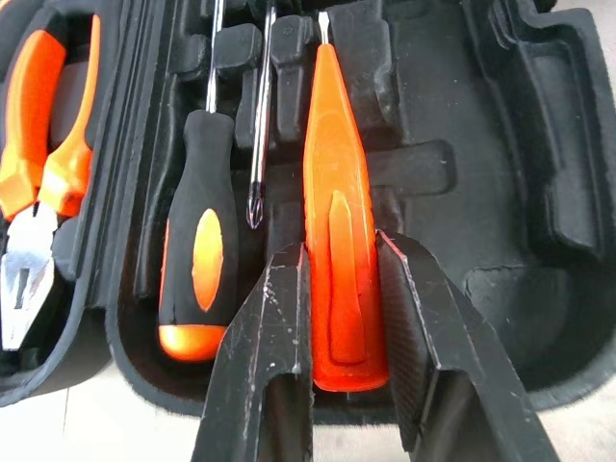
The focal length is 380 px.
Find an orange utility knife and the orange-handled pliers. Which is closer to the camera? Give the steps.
Orange utility knife: pixel (349, 356), depth: about 8.3 cm
Orange-handled pliers: pixel (52, 180), depth: about 13.6 cm
Comparison: 8.3 < 13.6
Closer: orange utility knife
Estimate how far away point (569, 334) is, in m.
0.090
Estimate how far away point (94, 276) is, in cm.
11.5
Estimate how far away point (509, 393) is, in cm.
5.4
